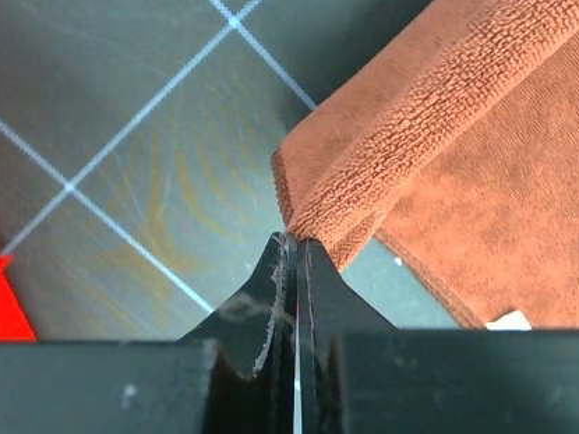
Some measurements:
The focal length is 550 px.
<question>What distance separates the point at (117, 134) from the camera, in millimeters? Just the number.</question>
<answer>236</answer>
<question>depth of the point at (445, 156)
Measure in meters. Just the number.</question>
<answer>0.224</answer>
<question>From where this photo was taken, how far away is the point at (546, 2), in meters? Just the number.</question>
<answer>0.125</answer>
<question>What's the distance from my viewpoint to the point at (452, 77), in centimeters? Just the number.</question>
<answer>13.1</answer>
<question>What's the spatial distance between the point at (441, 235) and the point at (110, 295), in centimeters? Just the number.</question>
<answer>15.9</answer>
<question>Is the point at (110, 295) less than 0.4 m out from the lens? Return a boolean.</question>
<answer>true</answer>
